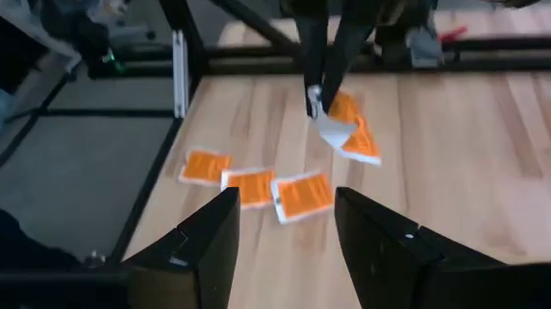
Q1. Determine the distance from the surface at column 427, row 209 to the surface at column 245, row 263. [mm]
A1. 242 mm or so.

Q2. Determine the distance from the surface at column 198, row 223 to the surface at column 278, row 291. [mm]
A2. 332 mm or so.

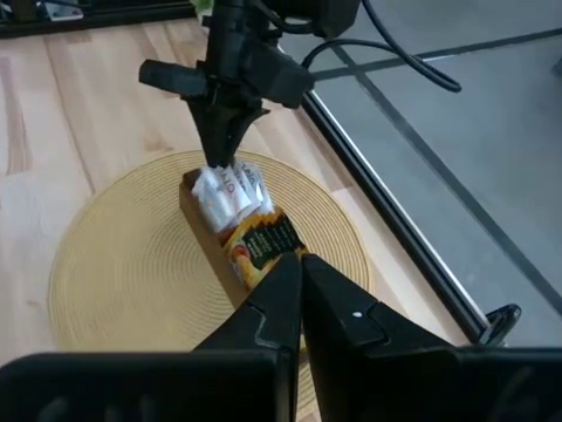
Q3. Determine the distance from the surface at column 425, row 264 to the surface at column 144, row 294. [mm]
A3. 349 mm or so.

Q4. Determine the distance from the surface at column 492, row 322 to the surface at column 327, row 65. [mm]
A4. 1987 mm or so.

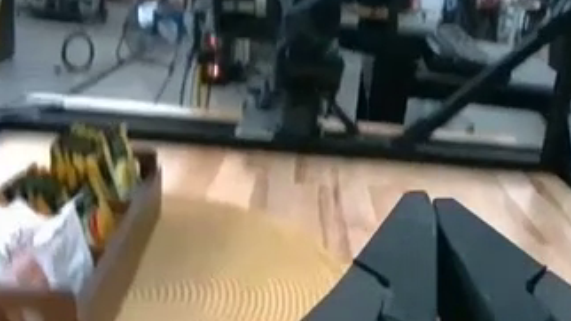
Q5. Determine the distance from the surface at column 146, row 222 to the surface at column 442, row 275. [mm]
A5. 367 mm or so.

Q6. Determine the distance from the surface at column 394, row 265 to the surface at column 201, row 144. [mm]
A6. 530 mm or so.

